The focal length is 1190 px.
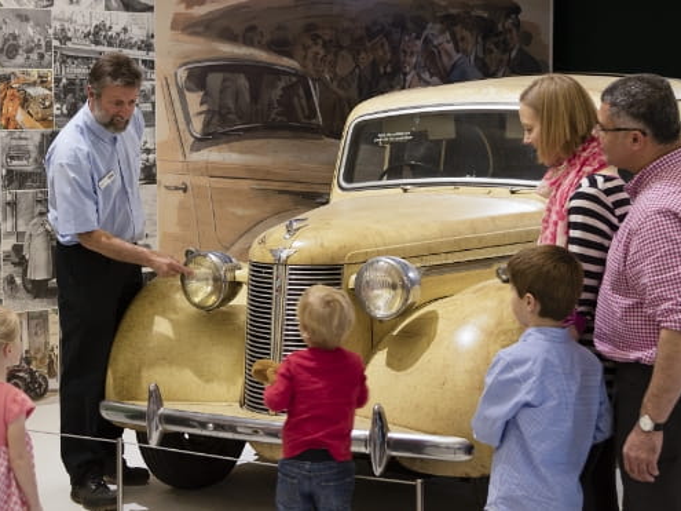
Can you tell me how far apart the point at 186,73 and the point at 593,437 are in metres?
4.73

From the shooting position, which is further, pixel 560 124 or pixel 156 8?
pixel 156 8

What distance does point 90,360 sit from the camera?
4682 millimetres

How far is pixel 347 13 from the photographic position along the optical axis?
27.8 ft

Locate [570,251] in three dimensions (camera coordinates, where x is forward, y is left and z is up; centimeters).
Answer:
(327, -63, 1)

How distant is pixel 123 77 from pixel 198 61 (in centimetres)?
300

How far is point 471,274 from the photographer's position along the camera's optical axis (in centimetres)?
465

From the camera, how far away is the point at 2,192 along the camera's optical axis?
21.4 feet

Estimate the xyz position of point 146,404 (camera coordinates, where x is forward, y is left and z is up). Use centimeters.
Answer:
(441, 72, -55)

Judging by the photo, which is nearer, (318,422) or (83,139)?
(318,422)

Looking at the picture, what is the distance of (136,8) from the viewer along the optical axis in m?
7.08

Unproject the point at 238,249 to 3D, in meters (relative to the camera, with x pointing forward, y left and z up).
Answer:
(7.92, 0.67, 0.04)

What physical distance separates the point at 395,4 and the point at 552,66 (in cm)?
161

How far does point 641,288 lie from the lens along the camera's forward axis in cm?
299

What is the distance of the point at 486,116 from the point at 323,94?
3.07 meters

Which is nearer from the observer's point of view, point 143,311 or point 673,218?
point 673,218

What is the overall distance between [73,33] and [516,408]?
4.39m

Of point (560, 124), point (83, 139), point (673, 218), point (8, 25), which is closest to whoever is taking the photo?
point (673, 218)

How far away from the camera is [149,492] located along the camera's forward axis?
4984 mm

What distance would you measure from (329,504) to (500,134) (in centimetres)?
230

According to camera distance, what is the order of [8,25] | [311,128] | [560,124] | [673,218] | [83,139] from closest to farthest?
[673,218], [560,124], [83,139], [8,25], [311,128]

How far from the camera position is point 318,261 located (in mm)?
4228

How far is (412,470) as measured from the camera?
397cm
